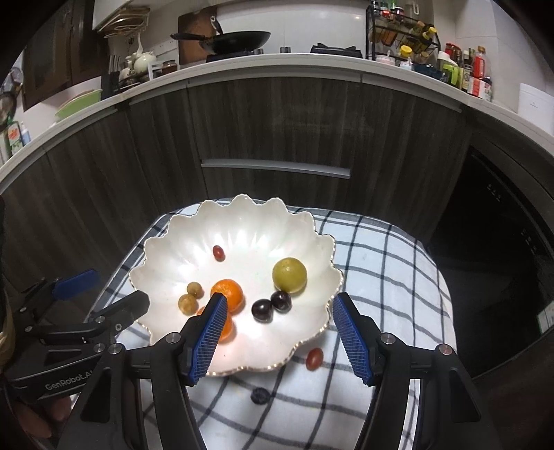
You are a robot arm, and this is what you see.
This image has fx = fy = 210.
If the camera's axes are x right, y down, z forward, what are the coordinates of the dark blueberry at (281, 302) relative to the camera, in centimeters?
(0.2, 7.9, 26.0)

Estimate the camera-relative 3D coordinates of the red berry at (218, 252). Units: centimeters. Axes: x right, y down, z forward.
(-9.9, 2.0, 33.4)

